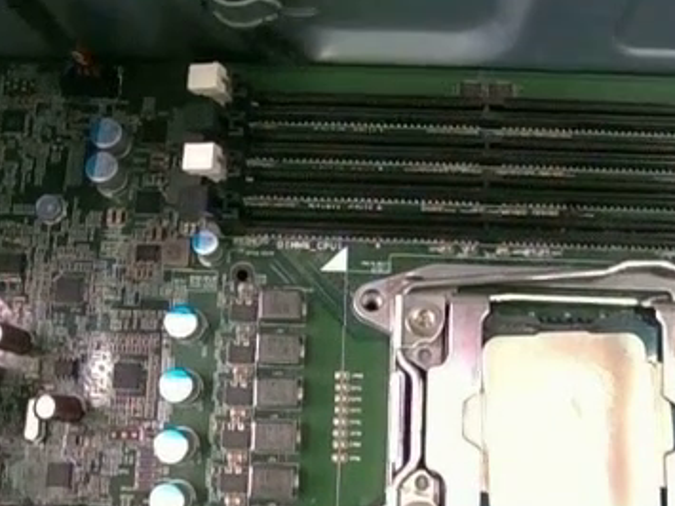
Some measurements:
(1) distance from camera to the cpu cover at column 421, row 406?
Solution: About 17.3 cm from the camera.
(2) Between the spot at column 12, row 101 and the spot at column 430, row 489, which is further from where the shot was taken?
Solution: The spot at column 12, row 101 is more distant.
(3) How far is the spot at column 198, row 143 from where the picture was taken?
Solution: About 17.7 cm from the camera.
(4) Has the spot at column 147, row 132 got more than 10 cm of space between it and the camera? (Y/N)
Solution: Y.
(5) How far away does the spot at column 521, row 286 sit from the point where this was shot?
Solution: It's about 18.2 cm away.
(6) Is the spot at column 219, row 71 more than 10 cm from where the picture was taken? (Y/N)
Solution: Y.
(7) The spot at column 605, row 282 is how far from the camera?
Solution: 18.2 cm or so.
